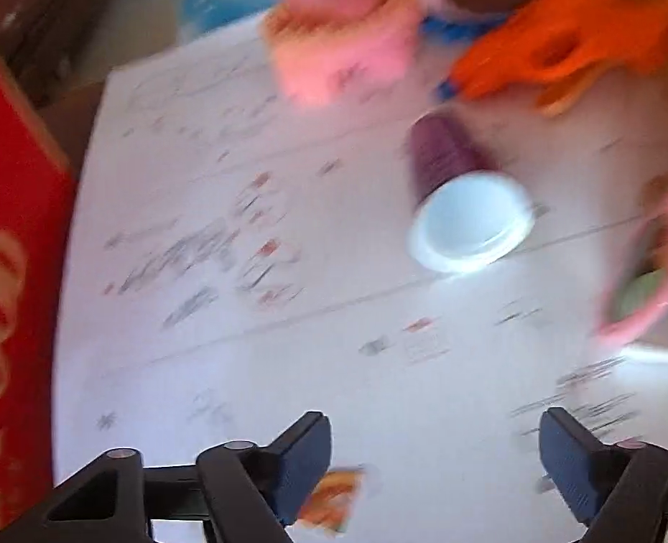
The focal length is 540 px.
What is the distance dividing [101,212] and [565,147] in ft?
0.934

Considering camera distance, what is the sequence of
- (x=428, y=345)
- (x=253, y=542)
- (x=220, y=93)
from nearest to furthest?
(x=253, y=542)
(x=428, y=345)
(x=220, y=93)

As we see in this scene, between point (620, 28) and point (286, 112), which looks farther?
point (286, 112)

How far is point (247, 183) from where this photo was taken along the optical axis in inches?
11.98

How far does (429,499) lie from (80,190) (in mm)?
305

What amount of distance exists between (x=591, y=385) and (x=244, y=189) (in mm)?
207

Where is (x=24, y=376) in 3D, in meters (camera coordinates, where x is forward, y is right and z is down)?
(0.268, -0.180, 0.056)

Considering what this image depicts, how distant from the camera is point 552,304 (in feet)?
0.733

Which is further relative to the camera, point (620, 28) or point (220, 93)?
point (220, 93)

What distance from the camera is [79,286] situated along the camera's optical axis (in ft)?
0.976

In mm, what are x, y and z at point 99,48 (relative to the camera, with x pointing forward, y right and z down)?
(1581, -813, -735)

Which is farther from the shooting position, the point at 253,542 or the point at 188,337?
the point at 188,337

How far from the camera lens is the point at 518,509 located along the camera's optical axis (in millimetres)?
177

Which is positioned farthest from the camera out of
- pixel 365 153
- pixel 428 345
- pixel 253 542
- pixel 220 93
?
pixel 220 93

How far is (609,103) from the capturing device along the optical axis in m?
0.276

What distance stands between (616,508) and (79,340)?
0.907 ft

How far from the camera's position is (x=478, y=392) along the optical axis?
21.1cm

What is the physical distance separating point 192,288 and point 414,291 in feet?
0.367

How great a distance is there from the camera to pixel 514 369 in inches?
8.34

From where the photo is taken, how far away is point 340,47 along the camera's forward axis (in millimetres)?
286

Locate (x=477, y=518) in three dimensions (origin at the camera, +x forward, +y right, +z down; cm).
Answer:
(17.9, 5.0, 9.1)

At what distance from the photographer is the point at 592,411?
0.629ft

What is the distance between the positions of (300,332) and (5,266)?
7.11 inches
